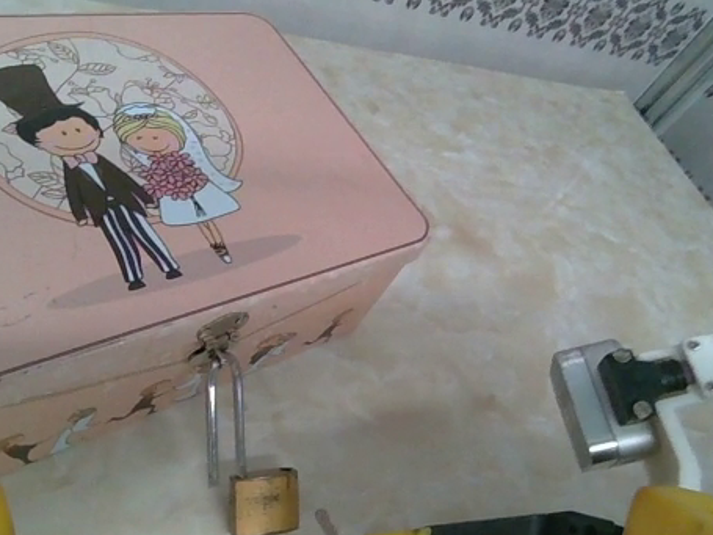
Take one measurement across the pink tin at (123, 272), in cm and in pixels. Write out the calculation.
Actual size ≈ 20.0 cm
Opposite edges: (119, 14), (126, 422)
Size in pixels = √((126 − 119)² + (422 − 14)²) = 408 px
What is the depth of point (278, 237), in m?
0.26
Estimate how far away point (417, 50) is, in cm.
59.1
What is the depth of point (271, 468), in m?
0.29
